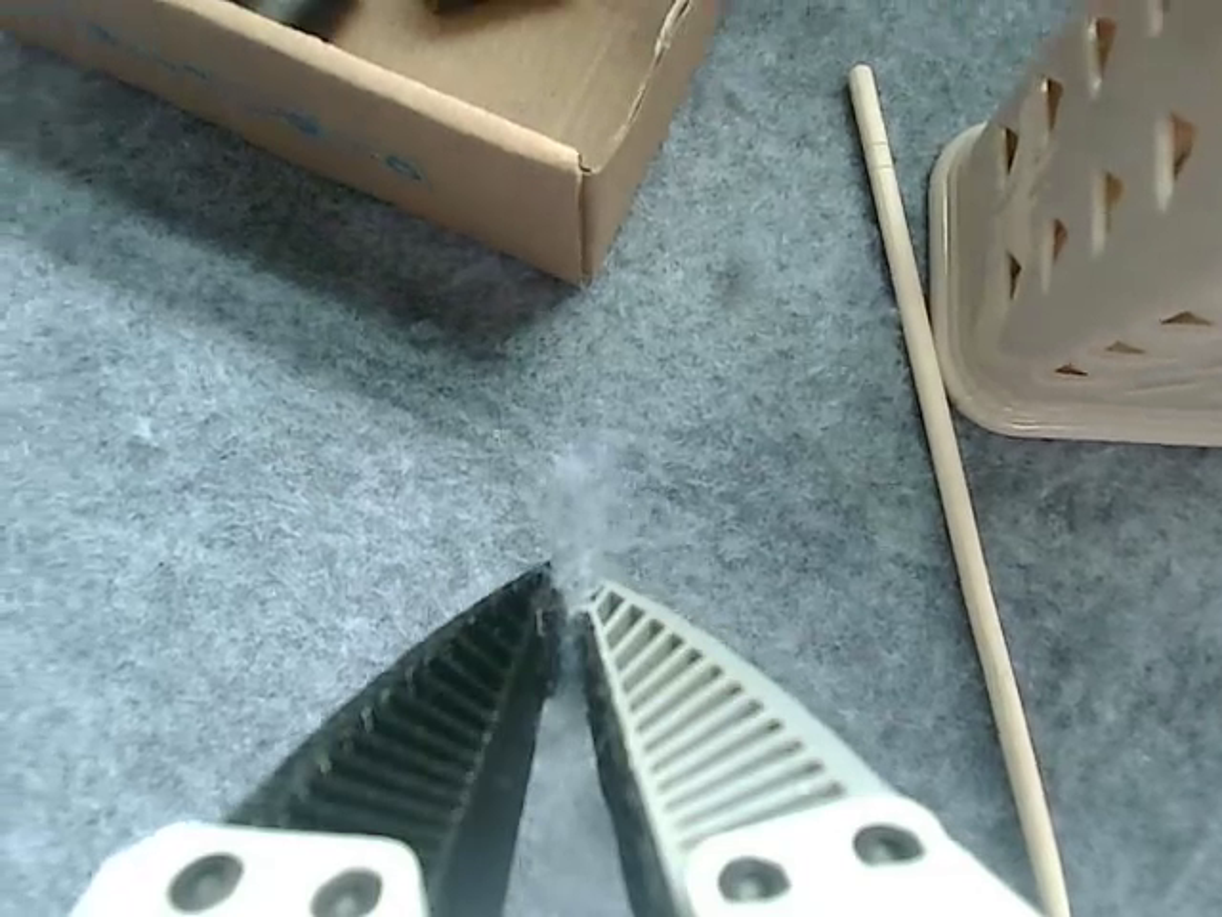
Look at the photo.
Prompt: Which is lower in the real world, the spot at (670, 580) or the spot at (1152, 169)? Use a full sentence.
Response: Of the spot at (670, 580) and the spot at (1152, 169), the spot at (670, 580) is lower.

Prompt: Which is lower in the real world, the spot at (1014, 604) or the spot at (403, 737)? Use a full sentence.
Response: Of the spot at (1014, 604) and the spot at (403, 737), the spot at (1014, 604) is lower.

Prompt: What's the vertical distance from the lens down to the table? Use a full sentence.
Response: The camera is 7.2 inches above the table.

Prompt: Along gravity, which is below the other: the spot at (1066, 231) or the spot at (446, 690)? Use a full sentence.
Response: Of the spot at (1066, 231) and the spot at (446, 690), the spot at (1066, 231) is lower.

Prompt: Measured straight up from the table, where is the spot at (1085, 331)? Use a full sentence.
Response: Measured up from the table, the spot at (1085, 331) is at 1.9 inches.

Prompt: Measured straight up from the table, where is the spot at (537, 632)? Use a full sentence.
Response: The spot at (537, 632) is 2.2 inches above the table.

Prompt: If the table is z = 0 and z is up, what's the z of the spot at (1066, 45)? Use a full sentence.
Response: The spot at (1066, 45) is 2.1 inches above the table.

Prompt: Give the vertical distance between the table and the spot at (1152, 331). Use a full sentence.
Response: Relative to the table, the height of the spot at (1152, 331) is 2.3 inches.

